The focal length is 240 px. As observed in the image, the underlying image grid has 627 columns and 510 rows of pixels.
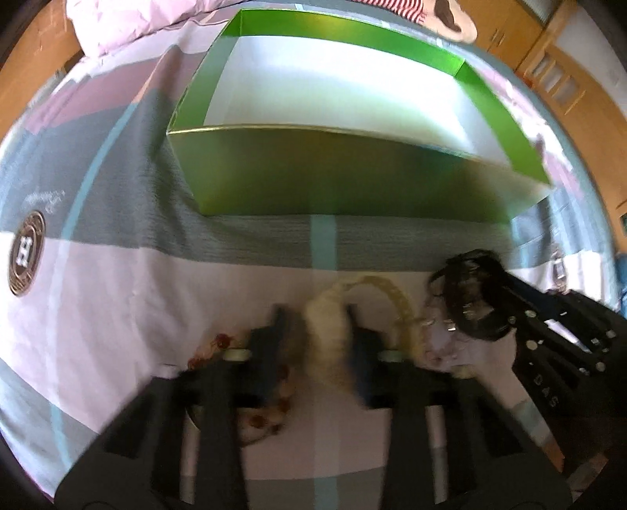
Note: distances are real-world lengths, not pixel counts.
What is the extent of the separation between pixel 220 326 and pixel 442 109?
0.329 meters

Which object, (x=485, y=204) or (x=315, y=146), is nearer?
(x=315, y=146)

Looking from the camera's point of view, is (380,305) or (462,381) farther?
(380,305)

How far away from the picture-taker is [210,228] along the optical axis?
0.135 meters

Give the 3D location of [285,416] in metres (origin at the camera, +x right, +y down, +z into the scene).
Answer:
(-0.015, 0.089, 0.106)

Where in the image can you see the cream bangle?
(333, 345)

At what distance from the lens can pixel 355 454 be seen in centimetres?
10.4

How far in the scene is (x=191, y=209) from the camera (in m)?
0.137

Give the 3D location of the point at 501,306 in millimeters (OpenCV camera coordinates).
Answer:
(117, 35, 114)

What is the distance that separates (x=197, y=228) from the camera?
134 mm

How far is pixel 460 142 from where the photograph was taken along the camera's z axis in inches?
8.57

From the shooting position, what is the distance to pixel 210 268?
128 mm

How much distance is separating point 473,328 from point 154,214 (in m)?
0.211

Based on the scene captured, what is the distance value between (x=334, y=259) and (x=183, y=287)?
89 millimetres

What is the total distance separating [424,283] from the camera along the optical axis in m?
0.149

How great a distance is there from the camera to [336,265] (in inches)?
5.61

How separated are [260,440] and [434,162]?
17.2 cm

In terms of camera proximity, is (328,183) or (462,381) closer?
(462,381)

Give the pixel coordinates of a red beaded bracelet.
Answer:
(256, 421)
